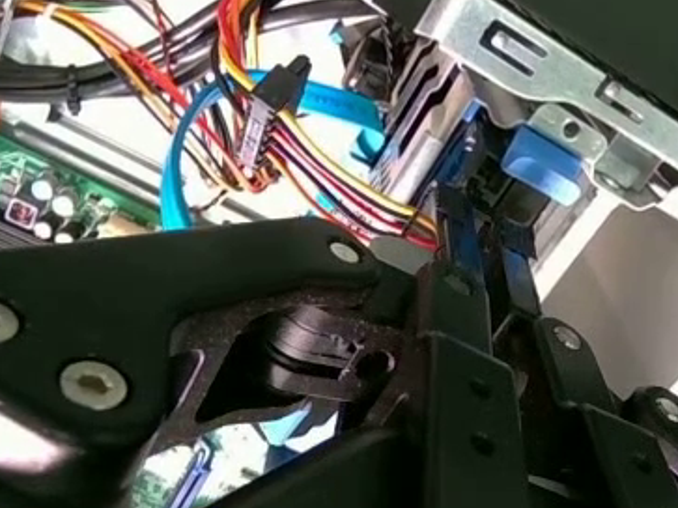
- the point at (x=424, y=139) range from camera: 17 centimetres
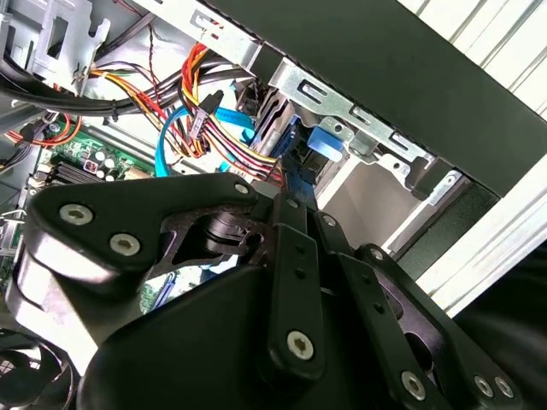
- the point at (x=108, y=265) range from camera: 6 centimetres
